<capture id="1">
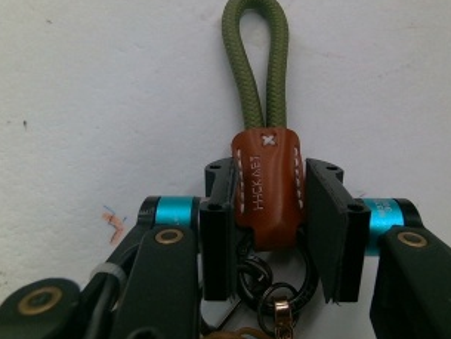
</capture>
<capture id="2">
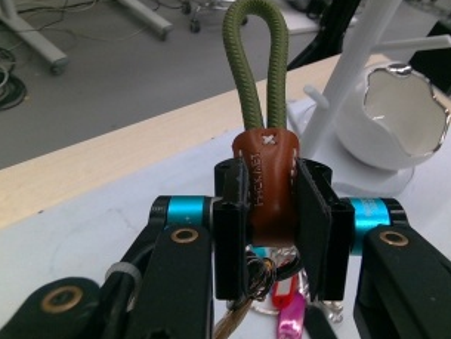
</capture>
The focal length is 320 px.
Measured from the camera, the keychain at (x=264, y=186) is 9.8 cm away.
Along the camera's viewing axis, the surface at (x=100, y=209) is 30.7 cm out.
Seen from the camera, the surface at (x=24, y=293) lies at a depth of 25.0 cm.
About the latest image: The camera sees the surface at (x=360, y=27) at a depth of 21.2 cm.
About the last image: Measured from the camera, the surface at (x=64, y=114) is 121.3 cm away.
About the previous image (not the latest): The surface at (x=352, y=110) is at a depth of 12.3 cm.
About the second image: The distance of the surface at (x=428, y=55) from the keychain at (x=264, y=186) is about 222.2 cm.
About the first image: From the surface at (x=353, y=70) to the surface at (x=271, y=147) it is 6.3 cm.
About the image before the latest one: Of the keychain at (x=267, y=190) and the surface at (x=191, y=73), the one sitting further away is the surface at (x=191, y=73).
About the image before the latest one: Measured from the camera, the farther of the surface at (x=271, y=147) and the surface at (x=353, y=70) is the surface at (x=353, y=70).
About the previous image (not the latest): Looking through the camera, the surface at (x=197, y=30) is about 13.5 cm away.
